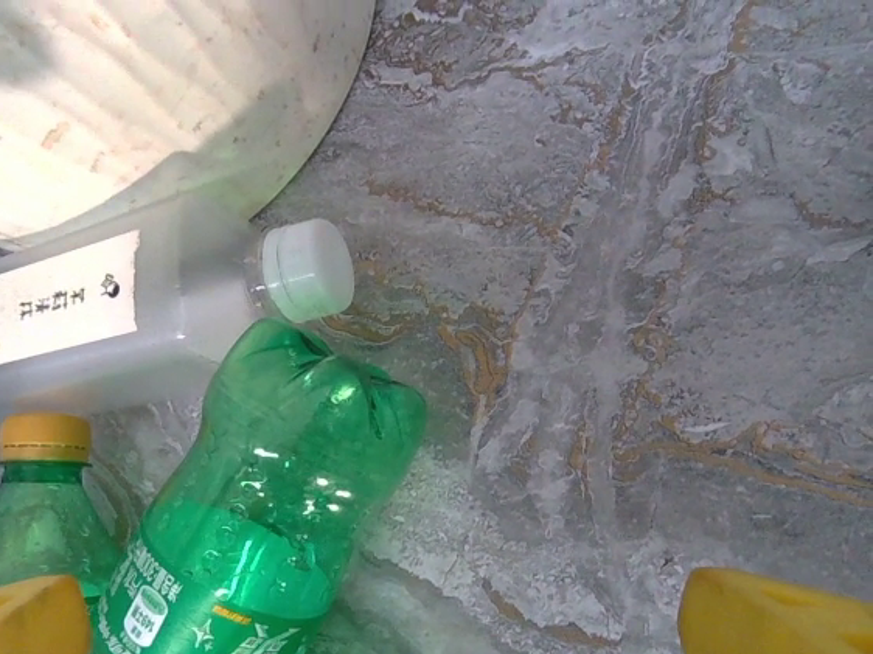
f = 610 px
[request] Suppose wrapping paper unrolled sideways across the frame reached the yellow cap seen at (42,435) first and the green bottle seen at (218,597) second. Which edge, left or right, did it start at?
[reply] left
[request] If the right half of the photo were blacked out, could you still see the yellow cap seen at (42,435)?
[reply] yes
